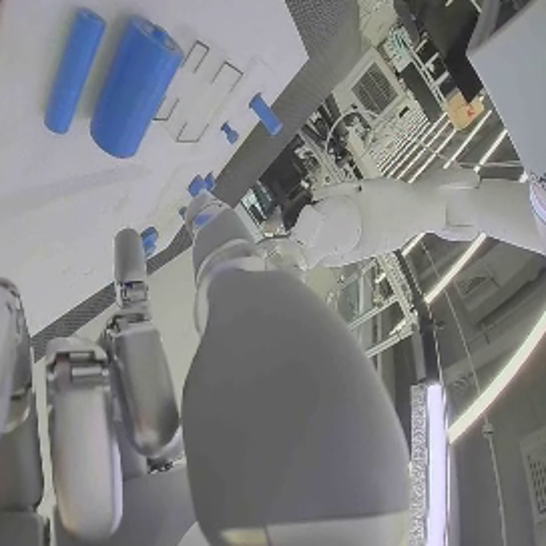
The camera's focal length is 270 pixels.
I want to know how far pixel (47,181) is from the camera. Estimated at 5.1 inches.
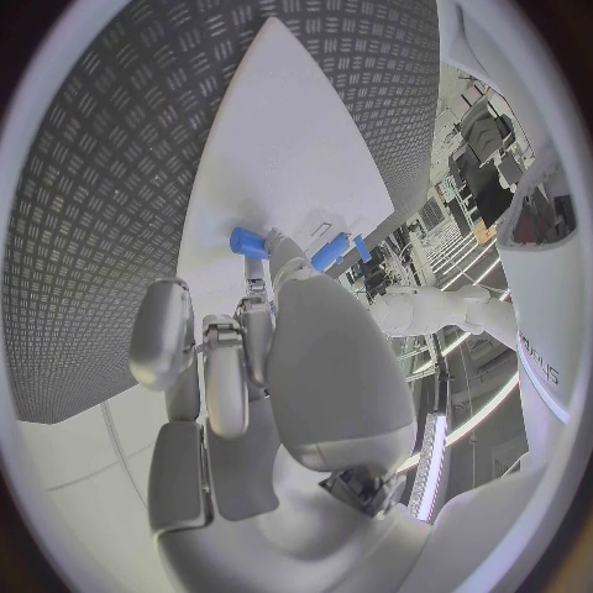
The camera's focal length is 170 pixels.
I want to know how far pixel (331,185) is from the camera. Estimated at 5.2 inches.
